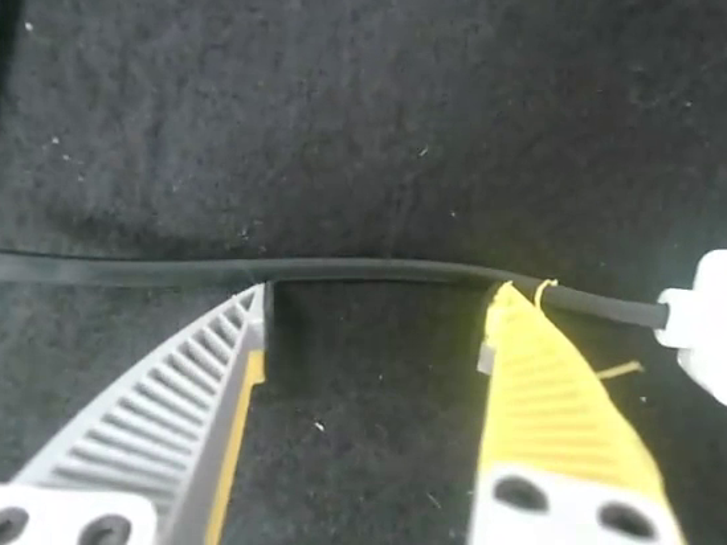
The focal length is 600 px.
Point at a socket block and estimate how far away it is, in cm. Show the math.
Pixel: (726, 327)
Endpoints: (710, 251), (710, 393)
Size in pixels = 393 - 251 = 142 px
Real size: about 2.7 cm
Depth = focal length * real size / size in pixels = 600 * 2.7 / 142 = 11.4 cm
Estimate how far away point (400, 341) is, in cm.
12.5
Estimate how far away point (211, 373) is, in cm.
9.7
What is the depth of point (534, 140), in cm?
11.7
